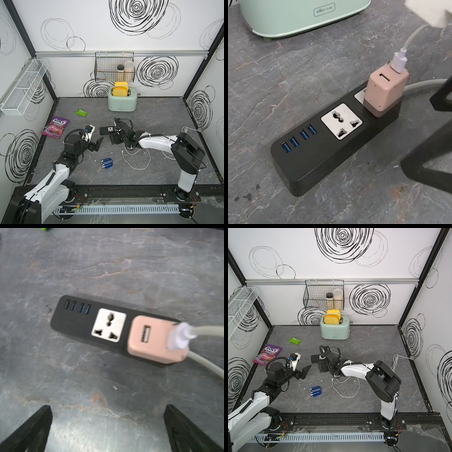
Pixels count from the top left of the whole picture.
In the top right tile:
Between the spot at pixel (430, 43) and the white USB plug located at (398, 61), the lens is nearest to the white USB plug located at (398, 61).
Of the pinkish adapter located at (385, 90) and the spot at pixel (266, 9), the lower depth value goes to the pinkish adapter located at (385, 90).
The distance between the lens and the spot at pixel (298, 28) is 39.0 cm.
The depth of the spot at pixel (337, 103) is 29.2 cm.
